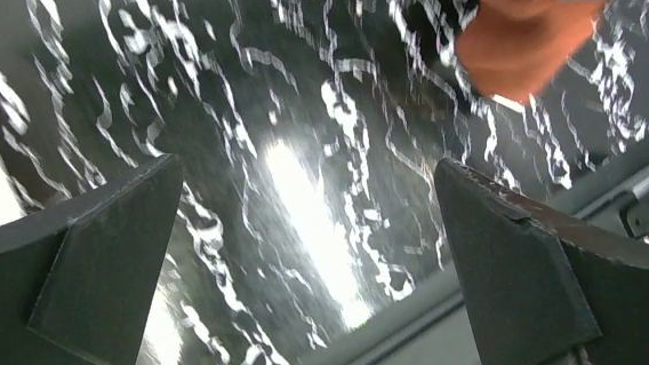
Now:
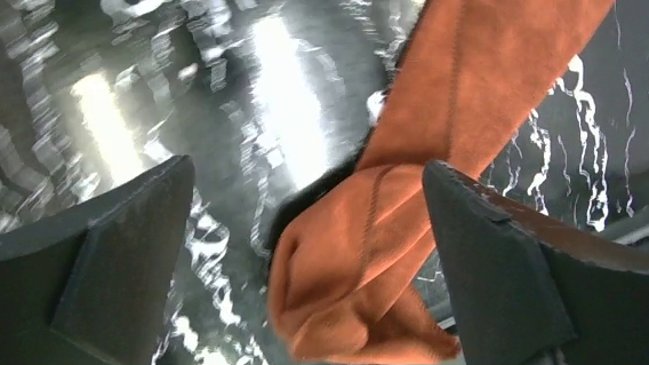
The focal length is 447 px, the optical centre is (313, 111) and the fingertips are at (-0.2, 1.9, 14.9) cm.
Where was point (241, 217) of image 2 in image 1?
[231, 205]
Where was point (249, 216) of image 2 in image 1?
[238, 203]
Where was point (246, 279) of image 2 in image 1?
[243, 263]
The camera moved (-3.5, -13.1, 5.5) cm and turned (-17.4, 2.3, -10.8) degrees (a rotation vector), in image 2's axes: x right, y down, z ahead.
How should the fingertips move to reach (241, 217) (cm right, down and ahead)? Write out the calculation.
Same point in image 1: (231, 205)
Lens distortion: small
Without the rotation = (231, 205) rotated by (17.4, -2.3, 10.8) degrees = (210, 50)
Disparity in y = 50 - 217 = -167 px
Pixels from centre = 50 - 111 = -61 px
Depth = (focal length · move down - pixels from centre · move ahead) / disparity = (447 · (-13.1) - (-61) · 5.5) / (-167) = (-5855.7 - (-335.5)) / (-167) = -5520.2 / (-167) = 33.1 cm
Right of the camera = (x - centre x) · depth / focal length = (241 - 313) · 33.1 / 447 = -5.3 cm
Down from the camera = (y - centre y) · depth / focal length = (217 - 111) · 33.1 / 447 = 7.8 cm
Offset = (right, down, depth) - fingertips = (-5.3, 7.8, 33.1) - (-0.2, 1.9, 14.9) = (-5.1, 5.9, 18.2) cm
Between the fingers? no
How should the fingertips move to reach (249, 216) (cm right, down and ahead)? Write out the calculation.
Same point in image 1: (238, 203)
Lens distortion: small
Without the rotation = (238, 203) rotated by (17.4, -2.3, 10.8) degrees = (217, 49)
Disparity in y = 49 - 216 = -167 px
Pixels from centre = 49 - 111 = -62 px
Depth = (focal length · move down - pixels from centre · move ahead) / disparity = (447 · (-13.1) - (-62) · 5.5) / (-167) = (-5855.7 - (-341)) / (-167) = -5514.7 / (-167) = 33.0 cm
Right of the camera = (x - centre x) · depth / focal length = (249 - 313) · 33.0 / 447 = -4.7 cm
Down from the camera = (y - centre y) · depth / focal length = (216 - 111) · 33.0 / 447 = 7.8 cm
Offset = (right, down, depth) - fingertips = (-4.7, 7.8, 33.0) - (-0.2, 1.9, 14.9) = (-4.5, 5.9, 18.1) cm
Between the fingers? no
